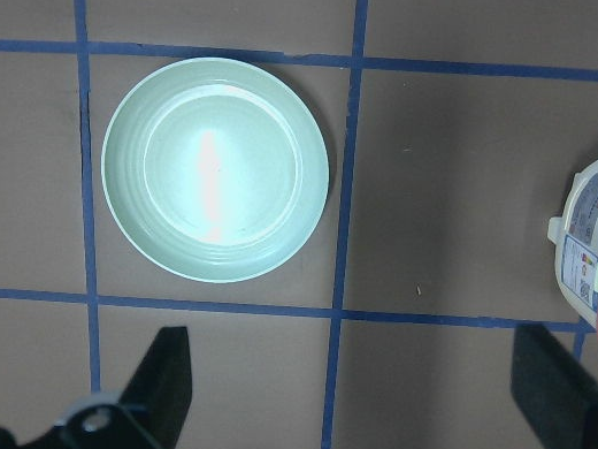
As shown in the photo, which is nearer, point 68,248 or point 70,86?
point 70,86

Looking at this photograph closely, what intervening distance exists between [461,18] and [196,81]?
24.0 cm

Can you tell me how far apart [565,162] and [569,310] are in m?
0.142

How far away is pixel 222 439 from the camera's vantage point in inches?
21.60

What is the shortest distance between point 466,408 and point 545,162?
25.1cm

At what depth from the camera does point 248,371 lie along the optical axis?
53.3cm

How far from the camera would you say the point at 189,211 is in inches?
19.57

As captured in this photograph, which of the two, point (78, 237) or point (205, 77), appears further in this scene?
point (78, 237)

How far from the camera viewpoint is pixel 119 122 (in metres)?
0.475

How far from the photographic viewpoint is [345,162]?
0.486 metres

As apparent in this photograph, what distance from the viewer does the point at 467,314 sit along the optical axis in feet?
1.678

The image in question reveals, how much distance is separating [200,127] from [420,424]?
36.1cm

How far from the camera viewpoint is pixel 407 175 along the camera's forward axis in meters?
0.487

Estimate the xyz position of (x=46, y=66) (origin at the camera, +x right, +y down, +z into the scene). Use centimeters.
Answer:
(-22.7, -14.3, 47.8)

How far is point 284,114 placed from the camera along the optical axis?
1.555 ft

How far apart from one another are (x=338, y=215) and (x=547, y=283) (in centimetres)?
20.9

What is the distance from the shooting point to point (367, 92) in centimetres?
47.3

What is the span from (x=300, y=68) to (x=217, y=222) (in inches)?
6.30

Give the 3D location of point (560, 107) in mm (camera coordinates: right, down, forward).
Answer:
(234, -105, 469)

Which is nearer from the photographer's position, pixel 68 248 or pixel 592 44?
pixel 592 44

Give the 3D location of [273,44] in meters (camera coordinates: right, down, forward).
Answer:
(-0.023, -0.159, 0.466)
